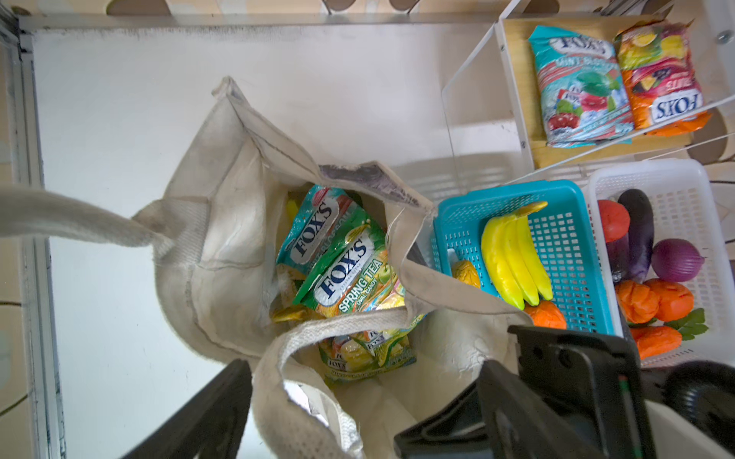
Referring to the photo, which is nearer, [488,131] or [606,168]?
[606,168]

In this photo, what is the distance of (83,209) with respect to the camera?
0.105 meters

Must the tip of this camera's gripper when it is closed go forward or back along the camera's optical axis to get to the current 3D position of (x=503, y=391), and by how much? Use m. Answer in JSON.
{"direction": "back", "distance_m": 0.017}

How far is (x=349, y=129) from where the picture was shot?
46.5 cm

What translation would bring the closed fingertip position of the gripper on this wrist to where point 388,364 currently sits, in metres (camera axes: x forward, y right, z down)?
(0.247, 0.029, 0.117)

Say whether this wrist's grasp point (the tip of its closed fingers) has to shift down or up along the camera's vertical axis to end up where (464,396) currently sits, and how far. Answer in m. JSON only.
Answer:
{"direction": "down", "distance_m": 0.043}

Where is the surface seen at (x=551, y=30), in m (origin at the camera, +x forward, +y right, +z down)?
(0.335, 0.241, -0.244)

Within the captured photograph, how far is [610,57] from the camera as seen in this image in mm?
343

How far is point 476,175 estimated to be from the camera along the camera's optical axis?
1.639 ft

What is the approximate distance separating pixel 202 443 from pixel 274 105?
0.470 meters

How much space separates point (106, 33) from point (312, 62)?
0.326 metres

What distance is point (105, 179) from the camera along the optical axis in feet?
1.281

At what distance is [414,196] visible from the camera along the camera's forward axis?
177 mm

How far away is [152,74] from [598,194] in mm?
841

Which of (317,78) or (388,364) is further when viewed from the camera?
(317,78)

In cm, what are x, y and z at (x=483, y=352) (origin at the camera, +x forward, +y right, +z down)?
(27.1, 12.3, 12.2)

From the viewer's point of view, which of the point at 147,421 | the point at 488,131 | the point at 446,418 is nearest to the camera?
the point at 446,418

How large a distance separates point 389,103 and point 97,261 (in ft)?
1.725

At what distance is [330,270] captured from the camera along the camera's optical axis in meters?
0.293

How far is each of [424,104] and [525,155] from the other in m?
0.229

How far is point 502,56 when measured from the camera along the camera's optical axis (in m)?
0.351

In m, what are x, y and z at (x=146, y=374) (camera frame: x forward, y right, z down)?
(0.374, -0.323, 0.199)

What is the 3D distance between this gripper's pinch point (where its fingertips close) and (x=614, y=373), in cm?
10.6

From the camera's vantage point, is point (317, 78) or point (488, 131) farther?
point (488, 131)

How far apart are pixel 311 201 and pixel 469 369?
0.887 feet

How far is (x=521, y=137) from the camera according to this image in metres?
0.343

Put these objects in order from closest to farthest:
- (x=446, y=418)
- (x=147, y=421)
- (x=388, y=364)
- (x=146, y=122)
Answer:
(x=446, y=418)
(x=388, y=364)
(x=147, y=421)
(x=146, y=122)
